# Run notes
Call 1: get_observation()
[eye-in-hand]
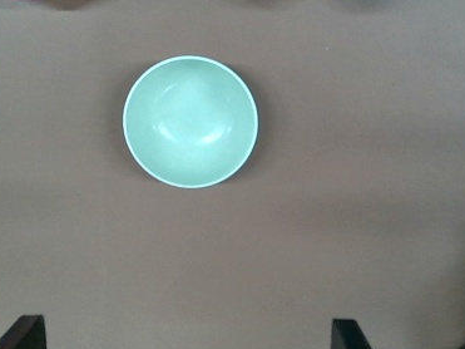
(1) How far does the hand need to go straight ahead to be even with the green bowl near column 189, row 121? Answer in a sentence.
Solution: The forward offset of the green bowl near column 189, row 121 from the gripper's fingertips along the gripper's pointing direction is 377mm.
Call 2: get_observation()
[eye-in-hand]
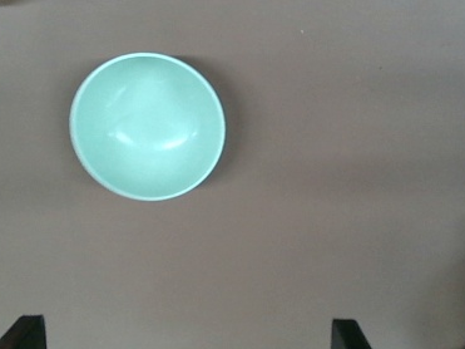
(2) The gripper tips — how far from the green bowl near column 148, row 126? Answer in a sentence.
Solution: The green bowl near column 148, row 126 is located 325mm from the end effector's fingertips.
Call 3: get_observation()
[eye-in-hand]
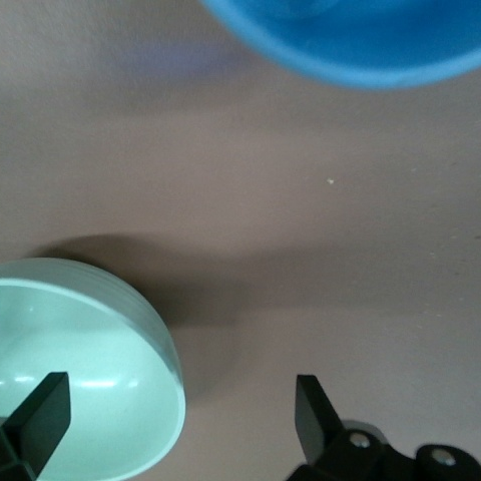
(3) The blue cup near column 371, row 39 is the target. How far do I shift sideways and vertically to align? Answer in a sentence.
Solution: To line the gripper up with the blue cup near column 371, row 39, it should move 57mm right and 124mm up.
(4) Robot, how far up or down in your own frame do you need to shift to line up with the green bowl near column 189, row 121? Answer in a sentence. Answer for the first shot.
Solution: The tool-frame vertical offset from the gripper line to the green bowl near column 189, row 121 comes out to 51mm up.
